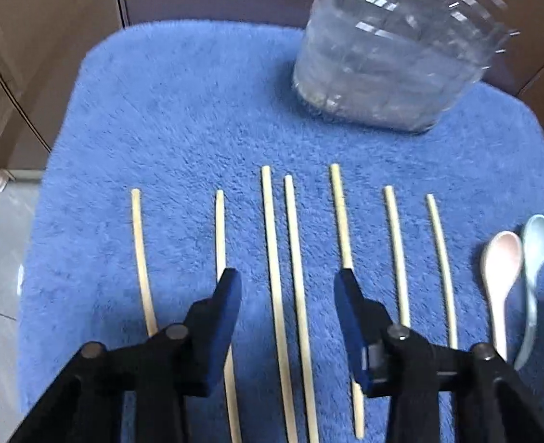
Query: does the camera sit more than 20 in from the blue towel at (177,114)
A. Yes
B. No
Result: B. No
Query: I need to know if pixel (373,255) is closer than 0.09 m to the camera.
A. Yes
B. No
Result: B. No
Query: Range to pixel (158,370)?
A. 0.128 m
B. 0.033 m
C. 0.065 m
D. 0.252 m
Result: C. 0.065 m
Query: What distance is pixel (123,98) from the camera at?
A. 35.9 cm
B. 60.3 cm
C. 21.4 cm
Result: C. 21.4 cm
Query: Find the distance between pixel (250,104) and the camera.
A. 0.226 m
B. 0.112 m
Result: A. 0.226 m
